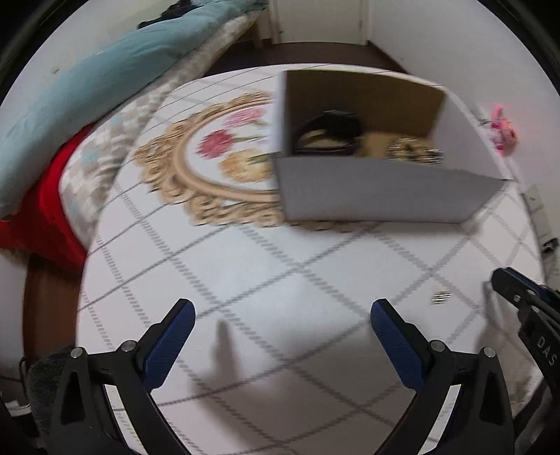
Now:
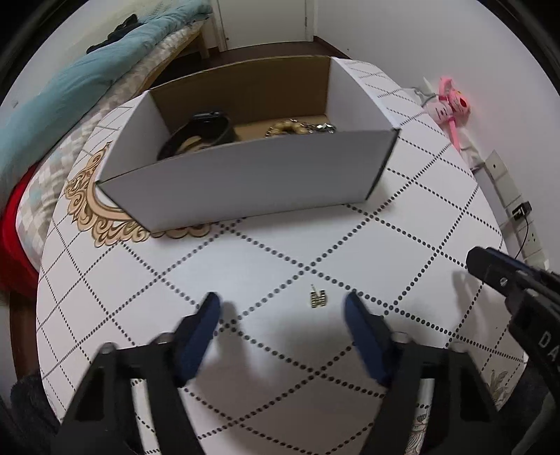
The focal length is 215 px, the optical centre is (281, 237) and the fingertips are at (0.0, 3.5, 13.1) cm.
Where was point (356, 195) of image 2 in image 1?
[460, 218]
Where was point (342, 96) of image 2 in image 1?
[453, 130]
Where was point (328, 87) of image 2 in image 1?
[438, 117]
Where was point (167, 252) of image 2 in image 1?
[307, 243]
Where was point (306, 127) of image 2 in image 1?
[422, 149]
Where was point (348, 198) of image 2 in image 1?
[454, 219]
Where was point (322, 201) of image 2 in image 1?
[440, 218]
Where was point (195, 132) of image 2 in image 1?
[322, 125]
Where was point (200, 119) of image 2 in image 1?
[334, 116]
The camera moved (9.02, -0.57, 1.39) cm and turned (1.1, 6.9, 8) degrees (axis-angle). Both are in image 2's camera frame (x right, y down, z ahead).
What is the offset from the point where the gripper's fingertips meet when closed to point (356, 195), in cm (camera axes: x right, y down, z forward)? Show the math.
Match in image 1: (460, 218)
Lens distortion: too large to triangulate
Depth ≈ 15.0 cm
Right of the camera ≈ 5.5 cm
Down from the camera ≈ -3.1 cm
Offset = (right, down, depth) − fingertips = (5.5, -3.1, 15.0) − (0.0, 3.5, 13.1) = (5.5, -6.6, 1.9) cm
Between the fingers? no
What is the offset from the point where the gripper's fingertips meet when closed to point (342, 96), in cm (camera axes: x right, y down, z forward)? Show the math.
Match in image 1: (453, 130)
Lens distortion: too large to triangulate
Depth ≈ 15.1 cm
Right of the camera ≈ 5.3 cm
Down from the camera ≈ -12.2 cm
Offset = (right, down, depth) − fingertips = (5.3, -12.2, 15.1) − (0.0, 3.5, 13.1) = (5.3, -15.7, 2.0) cm
Between the fingers? no
